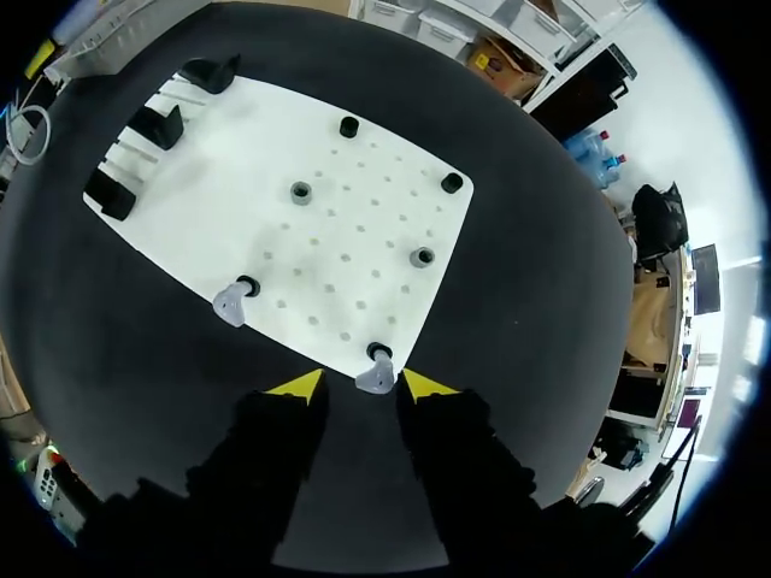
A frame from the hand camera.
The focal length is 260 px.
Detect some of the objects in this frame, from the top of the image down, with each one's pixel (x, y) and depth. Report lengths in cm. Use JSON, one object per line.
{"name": "white perforated board", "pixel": [348, 245], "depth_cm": 14.6}
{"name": "gray plastic knob", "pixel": [422, 258], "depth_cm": 15.0}
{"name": "gray plastic knob", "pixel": [227, 305], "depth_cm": 9.9}
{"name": "gray plastic knob", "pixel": [380, 379], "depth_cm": 10.8}

